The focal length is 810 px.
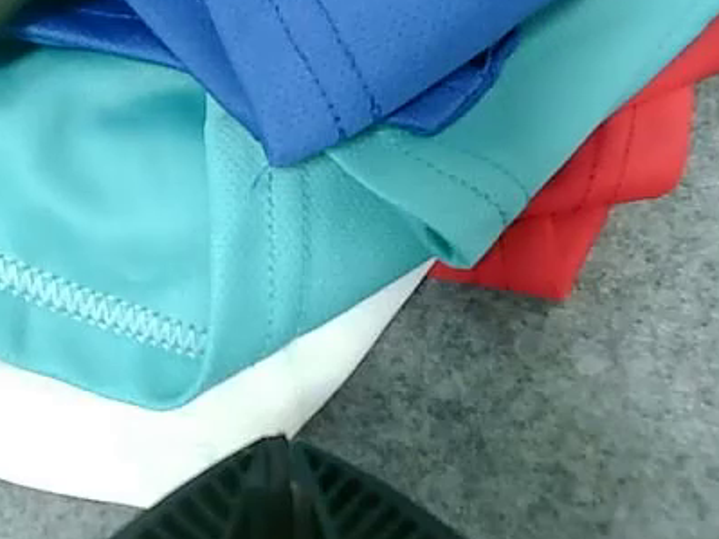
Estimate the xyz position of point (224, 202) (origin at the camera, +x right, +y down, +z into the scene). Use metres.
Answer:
(-0.022, -0.011, 0.130)

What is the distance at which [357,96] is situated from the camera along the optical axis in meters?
0.123

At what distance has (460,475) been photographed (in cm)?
15.6

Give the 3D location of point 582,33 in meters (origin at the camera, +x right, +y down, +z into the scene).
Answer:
(0.039, -0.041, 0.146)

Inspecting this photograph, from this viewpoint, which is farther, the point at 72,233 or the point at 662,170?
the point at 662,170

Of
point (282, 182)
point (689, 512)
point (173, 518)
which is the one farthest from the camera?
point (689, 512)

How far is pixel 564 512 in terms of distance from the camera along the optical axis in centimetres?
15.4

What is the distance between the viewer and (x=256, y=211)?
0.431 feet

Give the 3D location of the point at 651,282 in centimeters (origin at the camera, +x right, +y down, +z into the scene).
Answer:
(6.1, 0.3, 17.2)

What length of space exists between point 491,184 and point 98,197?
2.66 inches

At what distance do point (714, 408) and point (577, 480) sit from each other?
3.2 cm

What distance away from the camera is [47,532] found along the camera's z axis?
0.485 feet

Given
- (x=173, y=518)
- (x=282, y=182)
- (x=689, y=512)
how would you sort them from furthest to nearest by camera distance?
1. (x=689, y=512)
2. (x=282, y=182)
3. (x=173, y=518)

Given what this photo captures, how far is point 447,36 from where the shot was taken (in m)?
0.124

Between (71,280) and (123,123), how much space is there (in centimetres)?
3.0

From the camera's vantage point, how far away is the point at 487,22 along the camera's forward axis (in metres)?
0.126

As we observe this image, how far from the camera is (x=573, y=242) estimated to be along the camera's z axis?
0.168 metres

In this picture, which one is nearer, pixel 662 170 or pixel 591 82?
pixel 591 82

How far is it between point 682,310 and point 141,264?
0.356 ft

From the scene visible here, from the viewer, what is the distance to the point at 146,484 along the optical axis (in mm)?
142

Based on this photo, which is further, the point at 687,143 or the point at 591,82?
the point at 687,143

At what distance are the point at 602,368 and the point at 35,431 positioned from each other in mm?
110

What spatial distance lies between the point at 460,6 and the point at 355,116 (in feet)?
0.071
